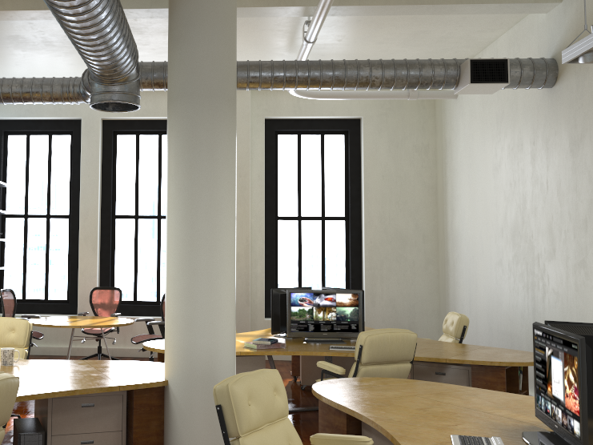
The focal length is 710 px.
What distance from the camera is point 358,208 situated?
1207 centimetres

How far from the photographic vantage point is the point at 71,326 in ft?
28.4

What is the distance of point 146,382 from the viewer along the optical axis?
16.1ft

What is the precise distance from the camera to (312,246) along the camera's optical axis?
19876 mm

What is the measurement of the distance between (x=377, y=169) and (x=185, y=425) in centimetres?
766

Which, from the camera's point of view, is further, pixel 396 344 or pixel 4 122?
pixel 4 122

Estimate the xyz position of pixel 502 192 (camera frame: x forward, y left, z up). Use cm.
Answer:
(945, -250, 38)

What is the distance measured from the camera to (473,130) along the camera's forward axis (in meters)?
10.4

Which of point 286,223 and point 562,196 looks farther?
point 286,223

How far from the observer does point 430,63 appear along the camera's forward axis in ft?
25.8

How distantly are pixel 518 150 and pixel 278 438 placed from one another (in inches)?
244

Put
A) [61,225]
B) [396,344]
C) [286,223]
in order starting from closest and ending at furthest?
1. [396,344]
2. [61,225]
3. [286,223]

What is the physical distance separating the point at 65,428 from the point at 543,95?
6186mm

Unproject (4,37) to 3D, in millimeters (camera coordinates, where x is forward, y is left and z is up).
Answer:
(8575, 3722, 2387)

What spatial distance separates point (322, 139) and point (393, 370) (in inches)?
249

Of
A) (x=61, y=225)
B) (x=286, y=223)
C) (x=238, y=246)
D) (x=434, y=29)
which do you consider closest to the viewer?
(x=434, y=29)

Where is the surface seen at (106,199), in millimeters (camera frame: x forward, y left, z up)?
(11600, 3168, 379)

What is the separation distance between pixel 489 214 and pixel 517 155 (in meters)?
1.11

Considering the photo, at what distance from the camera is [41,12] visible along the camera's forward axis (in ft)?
24.1

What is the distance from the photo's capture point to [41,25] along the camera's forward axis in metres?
8.19

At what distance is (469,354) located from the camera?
7163 millimetres

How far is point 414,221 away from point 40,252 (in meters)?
9.52

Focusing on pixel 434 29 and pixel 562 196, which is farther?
pixel 434 29
